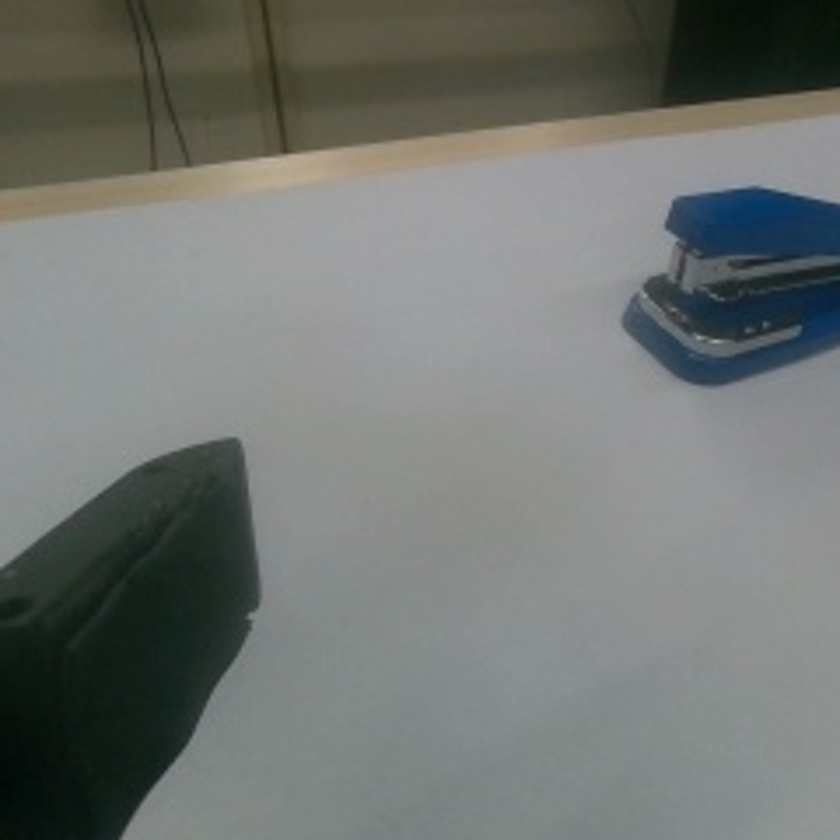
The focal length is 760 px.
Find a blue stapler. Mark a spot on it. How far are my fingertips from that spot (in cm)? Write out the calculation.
Where the fingertips would meet: pixel (594, 463), depth ≈ 11.2 cm
Blue stapler: pixel (789, 278), depth ≈ 29.4 cm
Ahead = object depth - fingertip depth = 29.4 - 11.2 = 18.2 cm
Right of the fingertips ≈ 9.3 cm
Down from the fingertips ≈ -6.1 cm
Straight-line distance = √(ahead² + right² + down²) = √(18.2² + 9.3² + (-6.1)²) = 21.3 cm
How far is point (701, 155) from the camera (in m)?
0.462
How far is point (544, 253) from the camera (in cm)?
35.3
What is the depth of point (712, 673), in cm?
18.8
